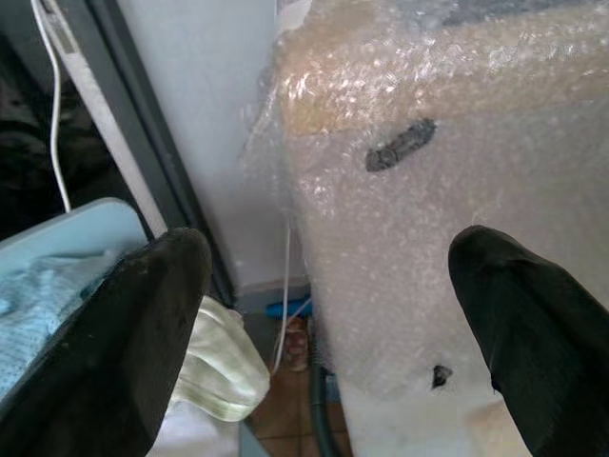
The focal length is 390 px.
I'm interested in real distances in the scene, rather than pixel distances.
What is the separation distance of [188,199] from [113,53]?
0.34 meters

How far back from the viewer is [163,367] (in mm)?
74

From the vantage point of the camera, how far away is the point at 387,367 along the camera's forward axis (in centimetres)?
41.6

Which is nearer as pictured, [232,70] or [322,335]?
[322,335]

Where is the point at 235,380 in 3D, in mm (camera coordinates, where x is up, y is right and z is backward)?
(-138, -66, -350)

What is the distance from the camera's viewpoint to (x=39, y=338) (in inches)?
15.30

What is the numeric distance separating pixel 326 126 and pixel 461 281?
197mm

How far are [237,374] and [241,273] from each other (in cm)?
75.0

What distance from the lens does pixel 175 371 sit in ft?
0.27

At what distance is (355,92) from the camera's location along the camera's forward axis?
25.7 cm

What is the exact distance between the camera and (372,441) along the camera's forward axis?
1.838 ft

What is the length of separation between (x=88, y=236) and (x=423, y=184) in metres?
0.45

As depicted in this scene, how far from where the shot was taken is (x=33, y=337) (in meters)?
0.39

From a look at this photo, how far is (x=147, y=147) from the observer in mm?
833

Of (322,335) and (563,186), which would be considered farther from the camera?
(322,335)

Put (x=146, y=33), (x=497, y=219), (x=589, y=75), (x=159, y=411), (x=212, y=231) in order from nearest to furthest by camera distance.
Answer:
(x=159, y=411) → (x=589, y=75) → (x=497, y=219) → (x=146, y=33) → (x=212, y=231)

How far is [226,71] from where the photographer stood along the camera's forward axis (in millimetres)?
779

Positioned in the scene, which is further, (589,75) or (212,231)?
(212,231)

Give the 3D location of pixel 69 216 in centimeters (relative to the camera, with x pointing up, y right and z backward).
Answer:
(1.5, -31.6, -51.2)

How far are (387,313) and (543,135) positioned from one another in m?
0.20

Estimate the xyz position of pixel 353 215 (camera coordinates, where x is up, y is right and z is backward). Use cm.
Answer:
(0.9, 3.6, -30.9)

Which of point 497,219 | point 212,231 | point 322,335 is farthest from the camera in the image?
point 212,231

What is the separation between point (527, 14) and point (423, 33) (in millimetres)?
60
